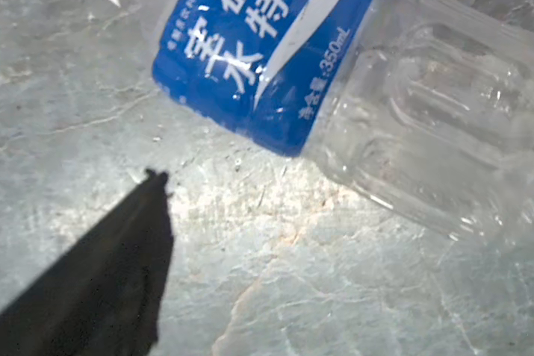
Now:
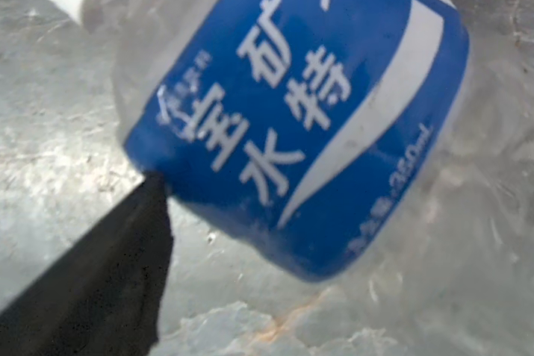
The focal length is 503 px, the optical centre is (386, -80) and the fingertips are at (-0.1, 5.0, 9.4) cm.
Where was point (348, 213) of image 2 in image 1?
[295, 90]
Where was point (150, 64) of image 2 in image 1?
[160, 14]
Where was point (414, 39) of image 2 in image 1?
out of view
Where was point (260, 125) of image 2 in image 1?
[231, 39]
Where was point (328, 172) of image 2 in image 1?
[278, 63]
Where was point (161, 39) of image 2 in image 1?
[166, 0]
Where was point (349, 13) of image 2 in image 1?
out of view
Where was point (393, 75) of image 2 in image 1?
out of view
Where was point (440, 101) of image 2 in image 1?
[355, 12]
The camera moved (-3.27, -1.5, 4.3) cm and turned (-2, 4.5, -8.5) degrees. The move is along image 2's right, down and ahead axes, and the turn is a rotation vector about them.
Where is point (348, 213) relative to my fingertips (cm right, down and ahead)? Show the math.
Same point in image 1: (295, 90)
Lens distortion: small
Without the rotation = (295, 90) rotated by (2, -4.5, 8.5) degrees = (232, 55)
Parallax in y = 55 - 213 = -158 px
Pixels from centre = 55 - (-80) = 135 px
Depth = (focal length * move down - pixels from centre * move ahead) / parallax = (503 * (-1.5) - 135 * 4.3) / (-158) = (-754.5 - 580.5) / (-158) = -1335 / (-158) = 8.4 cm
Right of the camera ~ -0.7 cm
Down from the camera ~ 4.6 cm
Offset = (right, down, depth) - fingertips = (-0.7, 4.6, 8.4) - (-0.1, 5.0, 9.4) = (-0.6, -0.4, -1.0) cm
If I closed now, would that point be between the fingertips? yes
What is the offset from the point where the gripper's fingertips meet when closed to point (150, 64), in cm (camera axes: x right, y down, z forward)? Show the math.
Same point in image 1: (160, 14)
Lens distortion: small
Without the rotation = (160, 14) rotated by (2, -4.5, 8.5) degrees = (101, -39)
Parallax in y = -39 - 64 = -103 px
Pixels from centre = -39 - (-80) = 41 px
Depth = (focal length * move down - pixels from centre * move ahead) / parallax = (503 * (-1.5) - 41 * 4.3) / (-103) = (-754.5 - 176.3) / (-103) = -930.8 / (-103) = 9.0 cm
Right of the camera ~ -4.3 cm
Down from the camera ~ 2.4 cm
Offset = (right, down, depth) - fingertips = (-4.3, 2.4, 9.0) - (-0.1, 5.0, 9.4) = (-4.2, -2.6, -0.4) cm
If I closed now, would that point be between the fingertips? no
